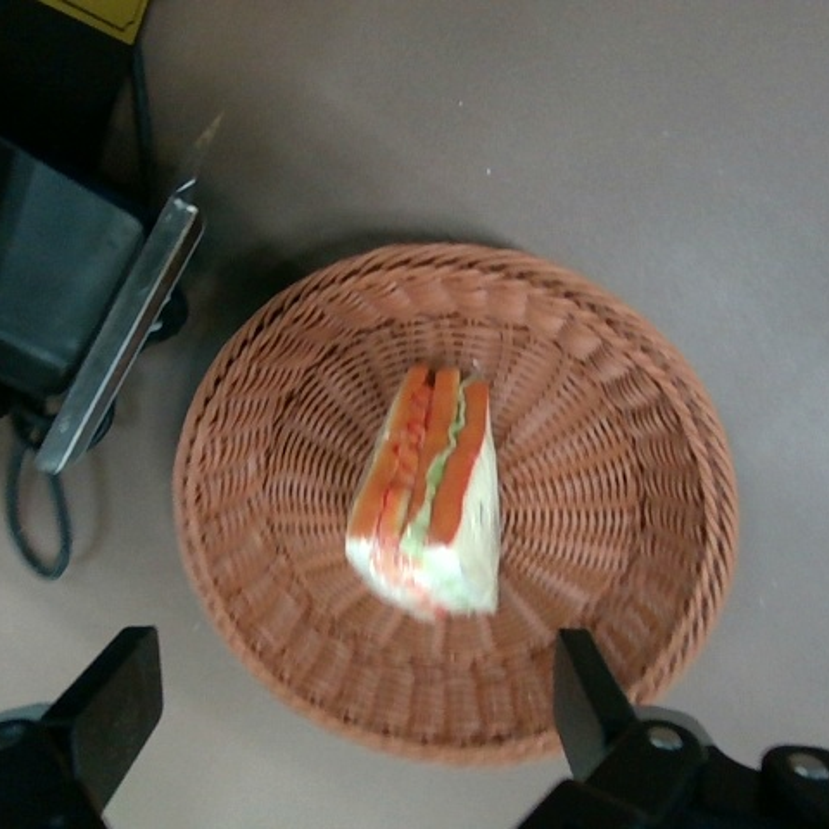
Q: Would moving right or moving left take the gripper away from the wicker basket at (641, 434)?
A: Left.
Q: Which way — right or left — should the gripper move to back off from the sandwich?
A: Left.
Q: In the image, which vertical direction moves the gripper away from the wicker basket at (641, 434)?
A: Down.
